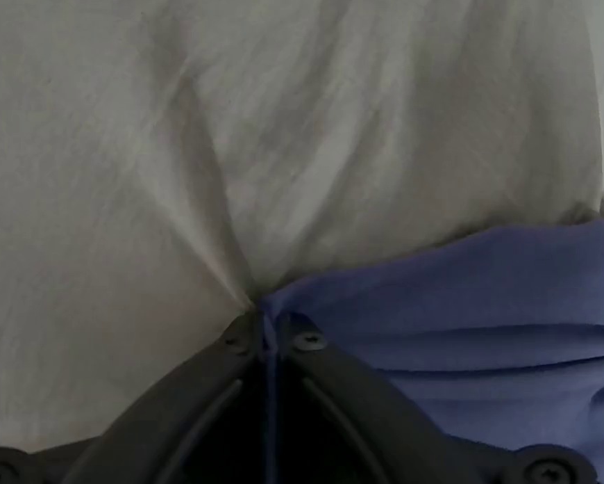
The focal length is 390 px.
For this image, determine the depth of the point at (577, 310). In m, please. 0.144 m.
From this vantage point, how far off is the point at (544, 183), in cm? 13.4 cm.
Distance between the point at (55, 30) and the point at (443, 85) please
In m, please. 0.110 m.
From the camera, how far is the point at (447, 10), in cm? 10.6 cm.
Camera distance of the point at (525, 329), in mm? 144 mm.
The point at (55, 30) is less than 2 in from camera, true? No.
